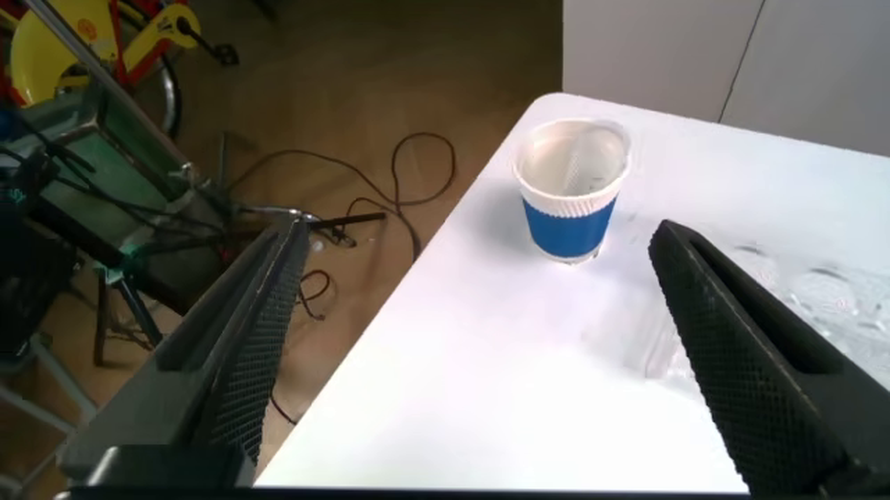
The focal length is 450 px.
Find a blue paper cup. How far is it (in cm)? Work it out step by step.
Pixel: (573, 157)
Edge pixels: (541, 250), (587, 119)
Span in pixels = sqrt((587 - 541)^2 + (250 - 119)^2) = 139 px
Physical span: about 10.3 cm
Depth = focal length * physical span / span in pixels = 450 * 10.3 / 139 = 33.3 cm
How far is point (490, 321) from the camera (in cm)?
34.9
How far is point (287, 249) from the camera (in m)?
0.108
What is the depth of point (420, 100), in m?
1.798
